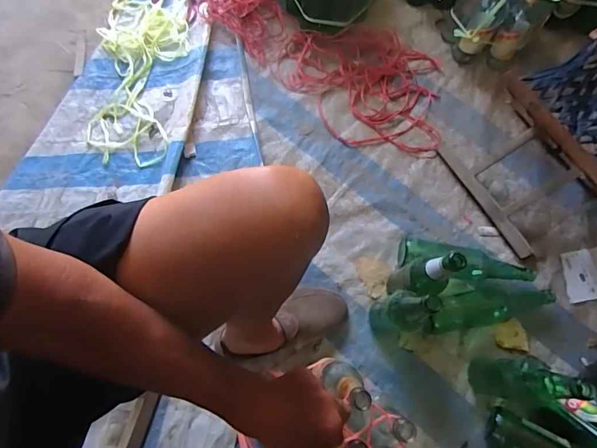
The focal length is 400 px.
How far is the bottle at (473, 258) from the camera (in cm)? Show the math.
Opposite edges: (398, 250), (534, 278)
Actual size: about 29.2 cm
Size in pixels = sqrt((534 - 398)^2 + (278 - 250)^2) = 139 px
Distance = focal length * actual size / size in pixels = 400 * 29.2 / 139 = 84.0 cm
